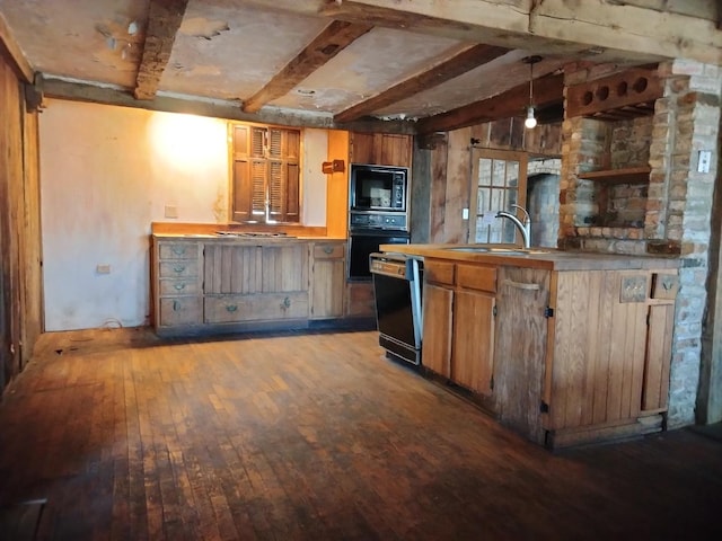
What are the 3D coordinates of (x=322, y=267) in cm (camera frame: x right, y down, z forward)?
(-41, -3, 548)

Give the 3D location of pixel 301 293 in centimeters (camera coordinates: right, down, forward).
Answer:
(-61, 24, 541)

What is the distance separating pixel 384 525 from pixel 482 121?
13.0ft

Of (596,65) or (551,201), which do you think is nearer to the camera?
(596,65)

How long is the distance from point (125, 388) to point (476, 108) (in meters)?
3.77

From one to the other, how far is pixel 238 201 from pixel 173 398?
2.80 m

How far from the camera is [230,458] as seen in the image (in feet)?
8.17

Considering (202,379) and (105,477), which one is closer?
(105,477)

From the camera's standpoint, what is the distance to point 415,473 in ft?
7.84

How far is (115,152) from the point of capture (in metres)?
5.16

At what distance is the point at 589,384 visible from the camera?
2727 mm

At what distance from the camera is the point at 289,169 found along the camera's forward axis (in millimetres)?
5820

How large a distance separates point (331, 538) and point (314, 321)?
12.2 ft

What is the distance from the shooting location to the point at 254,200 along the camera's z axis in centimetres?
569

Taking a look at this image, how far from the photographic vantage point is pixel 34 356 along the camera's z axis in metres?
4.16

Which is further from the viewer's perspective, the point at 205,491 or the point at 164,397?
the point at 164,397

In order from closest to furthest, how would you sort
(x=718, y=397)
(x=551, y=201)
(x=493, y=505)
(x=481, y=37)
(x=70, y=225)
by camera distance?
(x=493, y=505)
(x=481, y=37)
(x=718, y=397)
(x=70, y=225)
(x=551, y=201)

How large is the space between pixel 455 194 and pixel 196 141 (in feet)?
9.79

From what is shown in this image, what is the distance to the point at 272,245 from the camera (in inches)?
206

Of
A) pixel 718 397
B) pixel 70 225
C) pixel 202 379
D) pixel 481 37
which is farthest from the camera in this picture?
pixel 70 225

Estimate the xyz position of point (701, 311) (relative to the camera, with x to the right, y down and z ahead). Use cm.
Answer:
(198, 24, 304)

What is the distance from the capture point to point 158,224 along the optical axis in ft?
17.6

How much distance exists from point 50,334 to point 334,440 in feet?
11.8
